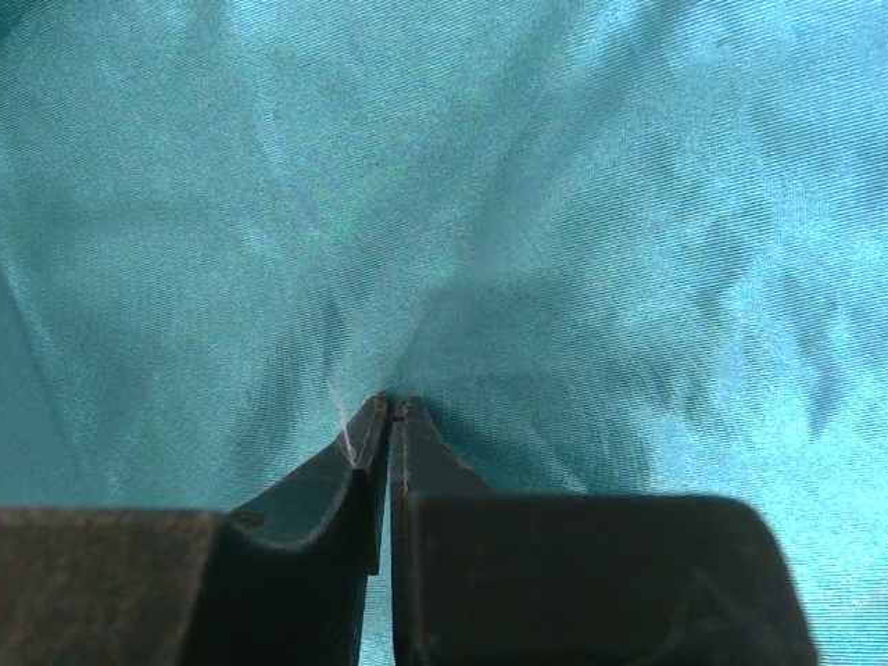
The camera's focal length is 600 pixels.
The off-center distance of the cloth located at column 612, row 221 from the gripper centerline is 2.0 inches to the right.
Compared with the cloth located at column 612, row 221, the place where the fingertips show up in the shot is lower.
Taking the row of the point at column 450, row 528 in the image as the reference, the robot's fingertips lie above it.
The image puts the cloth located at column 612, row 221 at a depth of 5.1 inches.
